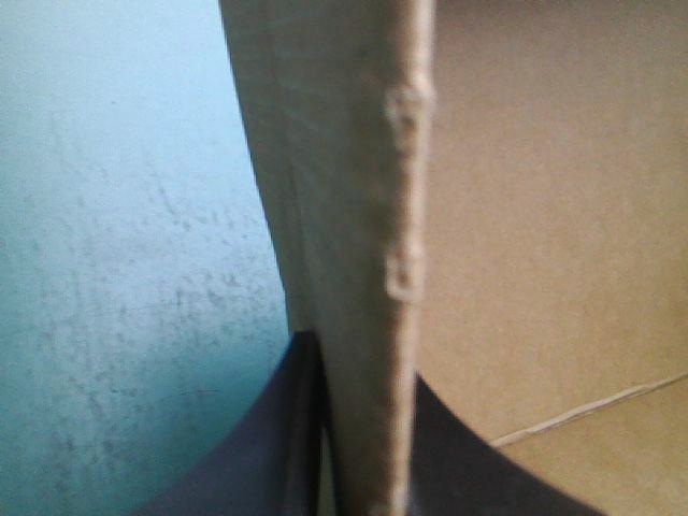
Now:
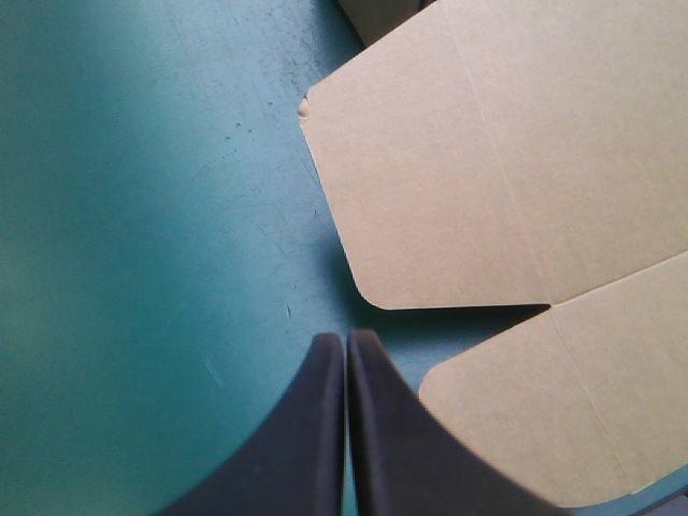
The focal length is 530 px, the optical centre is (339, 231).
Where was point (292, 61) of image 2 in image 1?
[60, 447]
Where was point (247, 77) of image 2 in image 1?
out of view
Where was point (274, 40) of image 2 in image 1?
[39, 399]
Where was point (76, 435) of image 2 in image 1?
out of view
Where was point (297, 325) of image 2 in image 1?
out of view
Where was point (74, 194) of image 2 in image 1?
out of view
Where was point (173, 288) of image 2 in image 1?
out of view
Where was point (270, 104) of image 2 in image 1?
out of view
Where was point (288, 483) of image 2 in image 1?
on the gripper
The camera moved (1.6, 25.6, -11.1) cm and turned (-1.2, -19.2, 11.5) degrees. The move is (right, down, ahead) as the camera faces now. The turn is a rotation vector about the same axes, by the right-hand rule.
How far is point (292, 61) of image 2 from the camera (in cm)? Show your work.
Match in image 1: (60, 447)
Lens distortion: small
Without the rotation = (60, 447) rotated by (1.2, 19.2, -11.5) degrees = (300, 444)
Disparity in y = 444 - 61 = 383 px
Pixels from centre = 444 - 231 = 213 px
Depth = (focal length · move down - pixels from centre · move ahead) / disparity = (530 · 25.6 - 213 · (-11.1)) / 383 = (13568 - (-2364.3)) / 383 = 15932.3 / 383 = 41.6 cm
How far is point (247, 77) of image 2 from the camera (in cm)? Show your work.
Match in image 1: out of view, so can't triangulate
Depth ≈ 41.1 cm
